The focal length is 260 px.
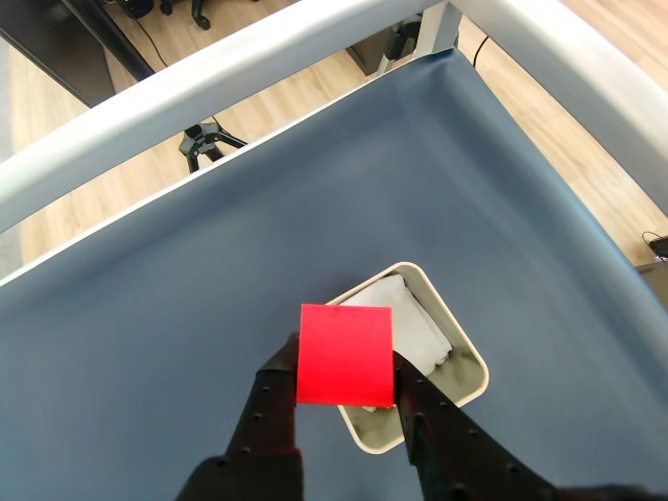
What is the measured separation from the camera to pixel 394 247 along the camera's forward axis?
0.671ft

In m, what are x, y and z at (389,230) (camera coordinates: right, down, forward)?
(0.051, -0.016, 0.207)

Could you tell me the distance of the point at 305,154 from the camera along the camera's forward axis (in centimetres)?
21.5

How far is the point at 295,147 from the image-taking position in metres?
0.215

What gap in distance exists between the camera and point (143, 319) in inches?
8.23

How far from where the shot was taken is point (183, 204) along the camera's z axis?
21.7cm

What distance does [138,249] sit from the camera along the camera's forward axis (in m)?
0.214

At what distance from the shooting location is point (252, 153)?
21.5 cm

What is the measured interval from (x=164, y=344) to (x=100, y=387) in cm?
6.2

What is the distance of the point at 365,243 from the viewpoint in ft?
0.679

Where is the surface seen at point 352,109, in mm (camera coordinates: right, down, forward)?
(21, -118, 214)

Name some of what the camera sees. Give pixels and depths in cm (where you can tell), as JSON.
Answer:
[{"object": "box", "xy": [466, 375]}, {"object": "wooden floor", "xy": [572, 153]}, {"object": "mat", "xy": [168, 303], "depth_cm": 21.0}, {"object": "white paper", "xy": [418, 326]}, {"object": "cube", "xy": [346, 354]}]
